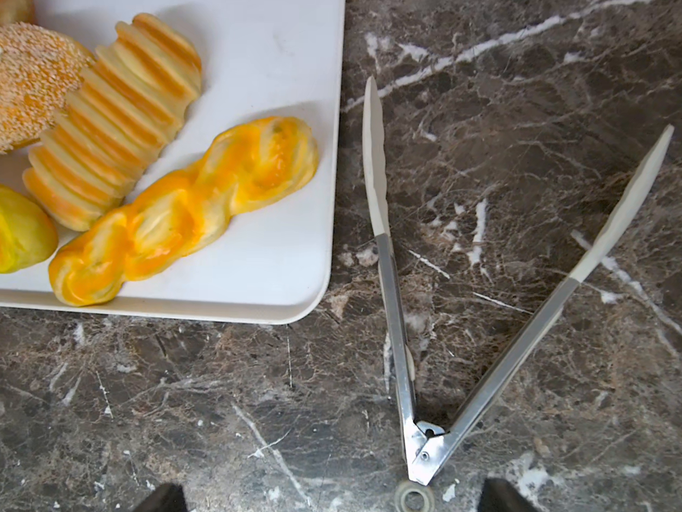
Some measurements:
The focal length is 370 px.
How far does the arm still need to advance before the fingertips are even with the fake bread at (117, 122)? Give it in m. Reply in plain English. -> The fake bread at (117, 122): 0.199 m.
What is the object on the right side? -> a pair of tongs
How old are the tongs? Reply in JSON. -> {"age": null, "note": "can't tell from the photo"}
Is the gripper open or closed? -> It looks open
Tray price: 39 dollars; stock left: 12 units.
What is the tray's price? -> The tray's price is 39 dollars.
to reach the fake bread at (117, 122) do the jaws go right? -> No.
